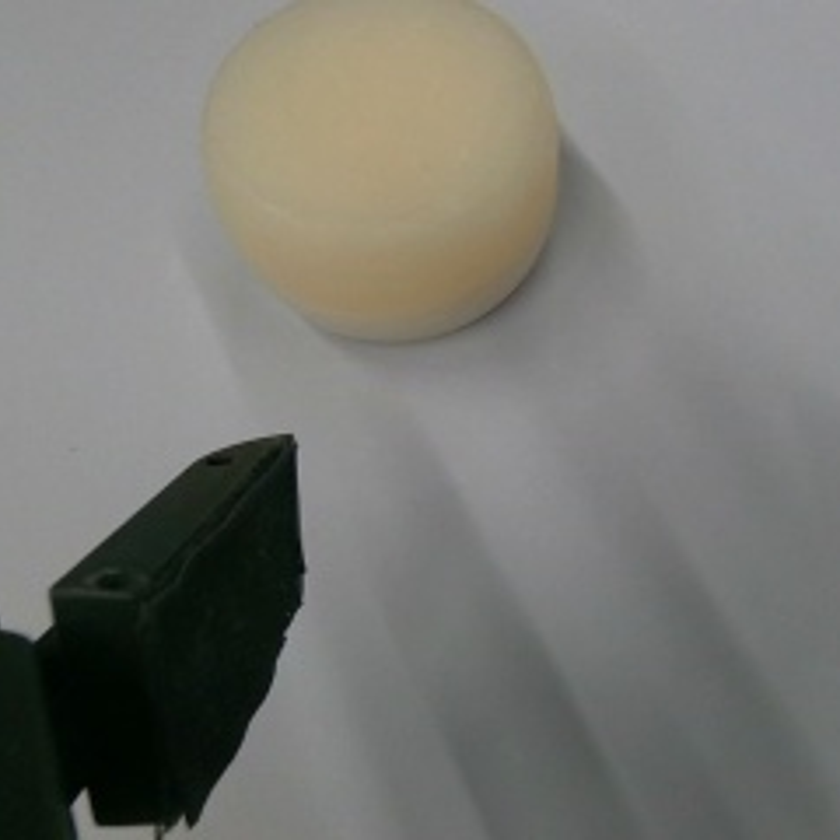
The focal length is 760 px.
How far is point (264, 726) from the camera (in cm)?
12.7
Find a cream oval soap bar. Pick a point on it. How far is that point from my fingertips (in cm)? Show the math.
Where the fingertips would meet: pixel (573, 463), depth ≈ 11.2 cm
Cream oval soap bar: pixel (383, 131), depth ≈ 12.4 cm
Forward = object depth − fingertip depth = 12.4 − 11.2 = 1.2 cm
Right of the fingertips ≈ -3.0 cm
Down from the fingertips ≈ -5.4 cm
Total distance = √(forward² + right² + down²) = √(1.2² + (-3.0)² + (-5.4)²) = 6.3 cm
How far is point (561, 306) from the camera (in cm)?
15.4
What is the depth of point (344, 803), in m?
0.12
